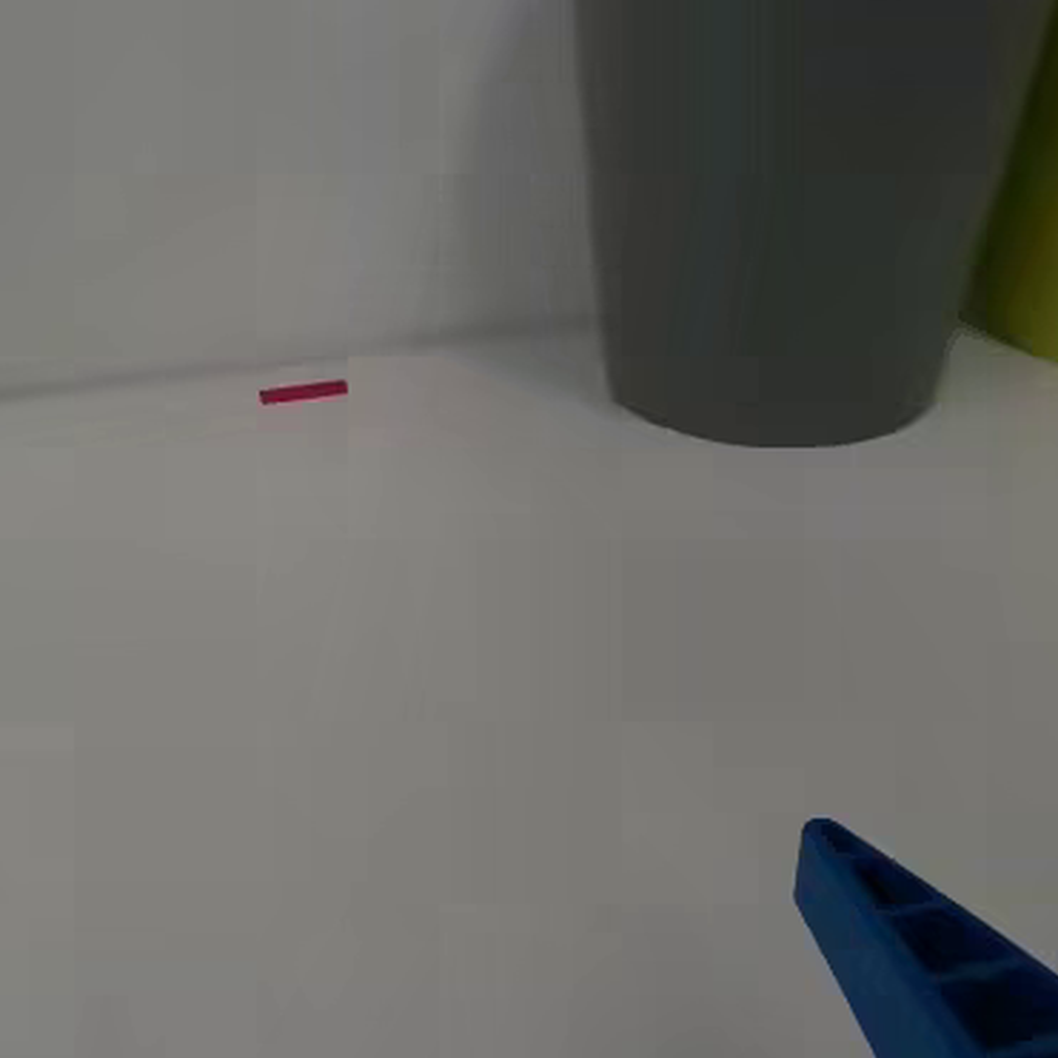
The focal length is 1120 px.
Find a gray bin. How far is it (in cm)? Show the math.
Location: (805, 144)
Edge pixels: (589, 170), (1013, 137)
Apparent size = sqrt((1013 - 589)^2 + (170 - 137)^2) = 425 px
True size: about 16.8 cm
Depth = focal length * true size / apparent size = 1120 * 16.8 / 425 = 44.3 cm
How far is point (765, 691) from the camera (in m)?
0.361
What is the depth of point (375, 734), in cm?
36.0
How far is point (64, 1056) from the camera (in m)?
0.266
